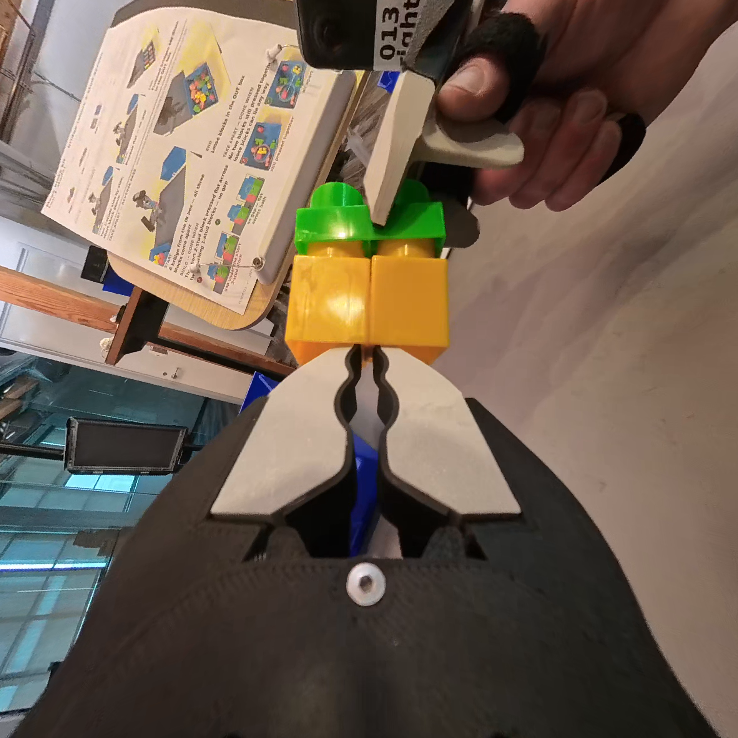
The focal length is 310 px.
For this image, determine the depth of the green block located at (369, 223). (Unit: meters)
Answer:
0.130 m.
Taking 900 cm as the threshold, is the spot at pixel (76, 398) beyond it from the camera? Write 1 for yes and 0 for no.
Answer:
0
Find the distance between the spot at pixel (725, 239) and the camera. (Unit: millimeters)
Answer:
164 mm from the camera.
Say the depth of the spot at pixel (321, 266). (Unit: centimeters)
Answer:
It's roughly 12.6 cm from the lens.
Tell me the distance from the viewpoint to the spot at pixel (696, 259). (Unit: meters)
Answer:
Its depth is about 0.171 m.
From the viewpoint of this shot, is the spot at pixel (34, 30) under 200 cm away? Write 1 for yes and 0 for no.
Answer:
0
